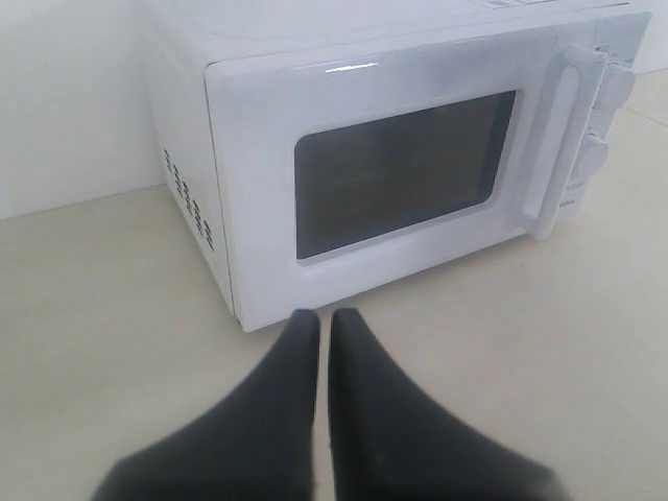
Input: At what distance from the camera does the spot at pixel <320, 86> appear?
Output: 33.8 cm
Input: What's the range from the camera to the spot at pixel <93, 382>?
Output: 42.0 cm
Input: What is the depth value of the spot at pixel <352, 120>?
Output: 36.7 cm
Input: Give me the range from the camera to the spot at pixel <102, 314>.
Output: 48.1 cm
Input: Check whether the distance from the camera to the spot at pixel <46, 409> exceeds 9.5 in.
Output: yes
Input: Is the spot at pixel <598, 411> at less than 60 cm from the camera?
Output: yes
